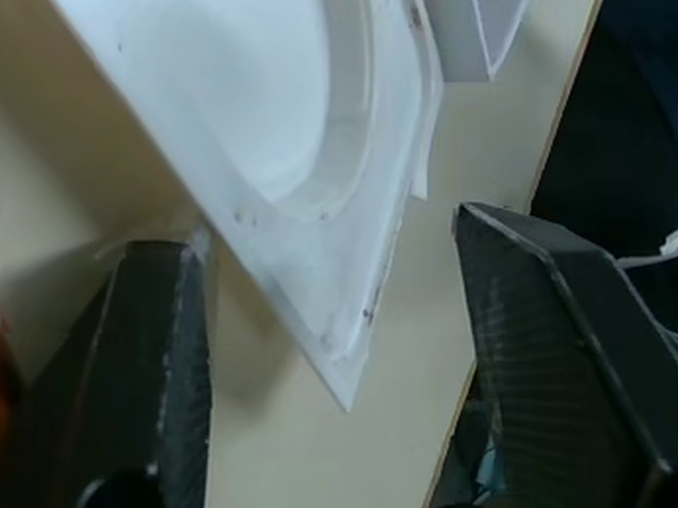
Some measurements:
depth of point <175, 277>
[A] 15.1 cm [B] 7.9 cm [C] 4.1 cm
B

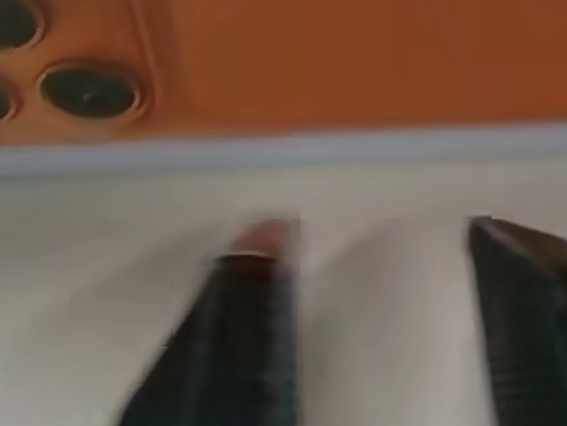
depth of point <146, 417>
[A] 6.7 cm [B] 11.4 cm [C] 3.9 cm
A

